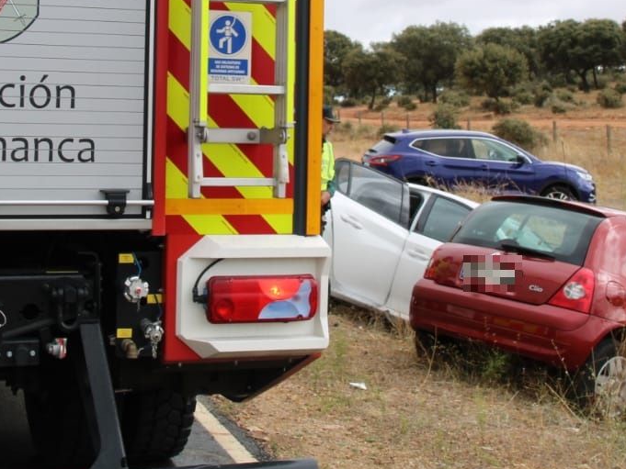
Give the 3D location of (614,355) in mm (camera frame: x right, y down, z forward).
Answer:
(1827, 730, 7811)

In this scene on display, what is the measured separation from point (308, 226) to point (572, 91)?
72327 millimetres

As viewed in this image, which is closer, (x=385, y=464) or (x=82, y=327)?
(x=82, y=327)

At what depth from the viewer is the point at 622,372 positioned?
7.80 meters

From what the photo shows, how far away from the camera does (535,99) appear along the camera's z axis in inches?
2605

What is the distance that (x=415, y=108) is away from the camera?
66881 millimetres

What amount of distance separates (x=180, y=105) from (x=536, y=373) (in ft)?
14.2

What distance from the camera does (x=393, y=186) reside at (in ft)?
35.8

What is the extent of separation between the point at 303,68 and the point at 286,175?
1.33 feet

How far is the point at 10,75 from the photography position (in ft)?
14.1

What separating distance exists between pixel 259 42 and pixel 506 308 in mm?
3926

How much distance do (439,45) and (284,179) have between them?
75.6 metres

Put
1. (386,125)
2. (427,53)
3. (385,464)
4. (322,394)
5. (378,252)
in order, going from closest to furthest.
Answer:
(385,464)
(322,394)
(378,252)
(386,125)
(427,53)

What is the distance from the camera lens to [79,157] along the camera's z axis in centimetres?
441

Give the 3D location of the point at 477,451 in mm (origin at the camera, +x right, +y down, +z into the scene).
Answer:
(825, 1085, 6483)

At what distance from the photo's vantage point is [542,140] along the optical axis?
36.8 metres

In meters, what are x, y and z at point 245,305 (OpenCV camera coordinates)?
(-0.25, 0.26, 4.64)

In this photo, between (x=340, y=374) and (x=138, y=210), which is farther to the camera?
(x=340, y=374)

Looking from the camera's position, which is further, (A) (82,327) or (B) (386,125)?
(B) (386,125)

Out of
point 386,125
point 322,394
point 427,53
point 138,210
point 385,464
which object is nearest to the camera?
point 138,210

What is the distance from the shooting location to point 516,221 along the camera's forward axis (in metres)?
8.57

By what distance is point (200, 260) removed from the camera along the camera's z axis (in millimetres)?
4582

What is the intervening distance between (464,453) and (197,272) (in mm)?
2392
